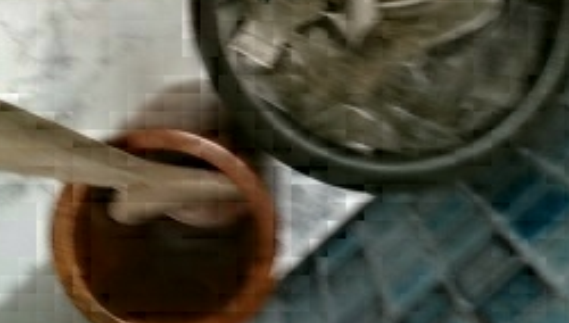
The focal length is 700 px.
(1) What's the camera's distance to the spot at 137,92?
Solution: 41.0 cm
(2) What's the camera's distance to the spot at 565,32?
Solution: 26.0 cm
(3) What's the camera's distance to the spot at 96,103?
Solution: 41.1 cm
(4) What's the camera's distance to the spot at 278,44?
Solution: 25.6 cm
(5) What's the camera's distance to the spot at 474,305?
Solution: 28.2 cm
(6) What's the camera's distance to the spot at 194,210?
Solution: 39.7 cm
